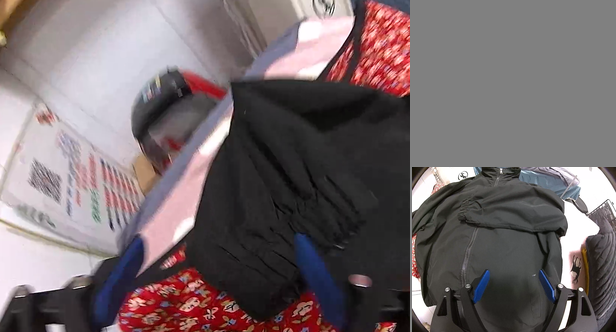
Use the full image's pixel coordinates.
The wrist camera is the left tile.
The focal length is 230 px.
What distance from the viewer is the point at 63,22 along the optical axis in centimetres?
72.5

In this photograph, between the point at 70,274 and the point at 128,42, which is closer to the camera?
the point at 70,274

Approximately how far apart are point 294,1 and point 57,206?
0.966 meters

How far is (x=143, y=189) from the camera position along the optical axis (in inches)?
45.38

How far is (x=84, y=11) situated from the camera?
0.742 meters

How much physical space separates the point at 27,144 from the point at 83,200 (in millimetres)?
281

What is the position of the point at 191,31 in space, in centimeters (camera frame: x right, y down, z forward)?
(-7.3, -66.9, 100.2)

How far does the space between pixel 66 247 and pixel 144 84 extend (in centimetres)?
83.7

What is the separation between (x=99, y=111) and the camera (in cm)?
103.5

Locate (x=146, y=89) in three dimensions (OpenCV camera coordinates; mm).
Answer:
(-276, -357, 1019)

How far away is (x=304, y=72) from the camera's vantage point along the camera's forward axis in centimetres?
34.0

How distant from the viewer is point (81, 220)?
62.9 cm

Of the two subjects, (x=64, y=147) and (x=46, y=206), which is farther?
(x=64, y=147)

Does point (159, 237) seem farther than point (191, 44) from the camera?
No

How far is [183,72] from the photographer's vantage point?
0.978 metres

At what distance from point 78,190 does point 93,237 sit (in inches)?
7.49

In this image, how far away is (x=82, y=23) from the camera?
773 millimetres
